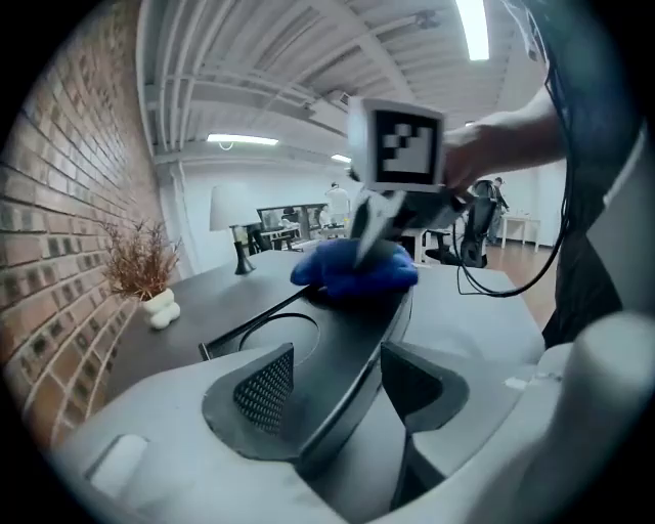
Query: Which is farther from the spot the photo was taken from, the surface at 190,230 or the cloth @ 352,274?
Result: The surface at 190,230 sits farther back.
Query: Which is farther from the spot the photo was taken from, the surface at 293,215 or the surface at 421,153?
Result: The surface at 293,215 sits farther back.
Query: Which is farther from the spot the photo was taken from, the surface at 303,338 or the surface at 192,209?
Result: The surface at 192,209 sits farther back.
